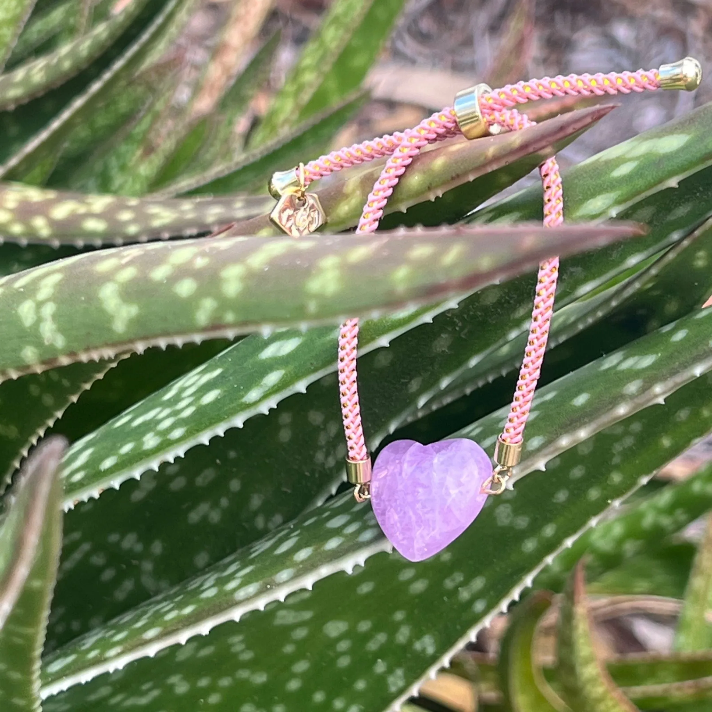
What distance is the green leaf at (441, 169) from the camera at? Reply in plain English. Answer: The green leaf at (441, 169) lies at roughly 15.5 cm from the camera.
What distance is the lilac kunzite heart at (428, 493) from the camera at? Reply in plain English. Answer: The lilac kunzite heart at (428, 493) lies at roughly 17.2 cm from the camera.
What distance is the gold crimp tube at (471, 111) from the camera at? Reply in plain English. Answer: The gold crimp tube at (471, 111) lies at roughly 16.0 cm from the camera.
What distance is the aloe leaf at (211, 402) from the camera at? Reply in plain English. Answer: The aloe leaf at (211, 402) lies at roughly 16.0 cm from the camera.
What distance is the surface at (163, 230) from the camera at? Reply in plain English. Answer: The surface at (163, 230) lies at roughly 19.4 cm from the camera.
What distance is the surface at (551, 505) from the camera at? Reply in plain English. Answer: The surface at (551, 505) lies at roughly 17.5 cm from the camera.
